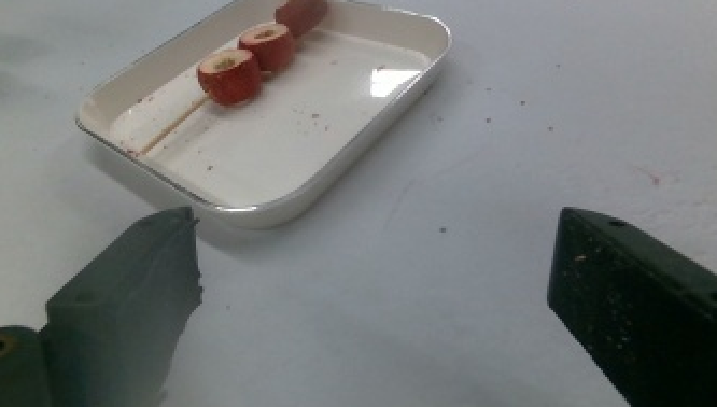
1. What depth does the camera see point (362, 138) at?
Maybe 0.183 m.
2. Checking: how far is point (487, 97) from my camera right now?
Looks like 0.215 m.
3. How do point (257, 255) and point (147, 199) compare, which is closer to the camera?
That's point (257, 255).
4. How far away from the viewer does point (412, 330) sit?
0.144 m from the camera.
